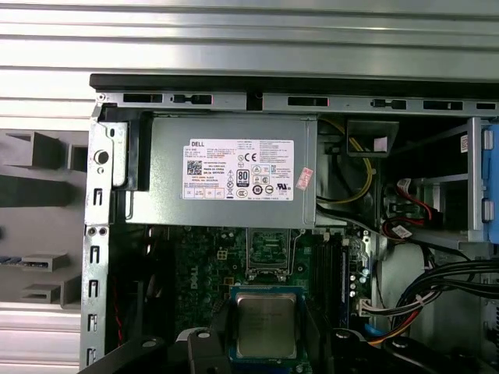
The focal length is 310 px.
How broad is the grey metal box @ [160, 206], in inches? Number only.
4.2

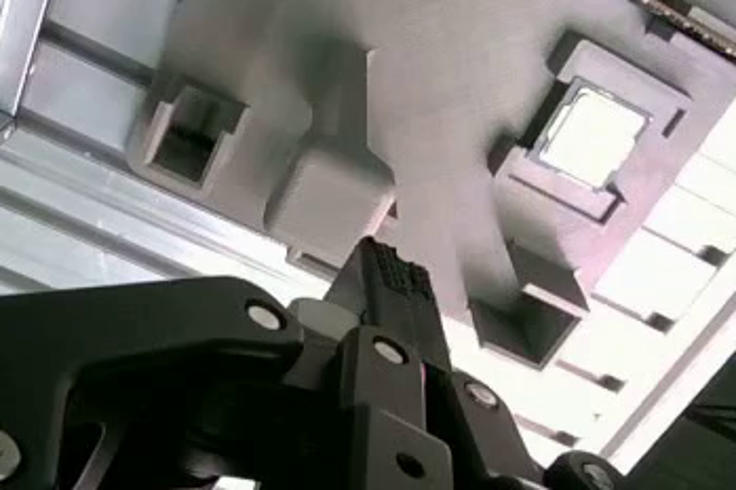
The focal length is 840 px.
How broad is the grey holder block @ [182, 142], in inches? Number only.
1.4

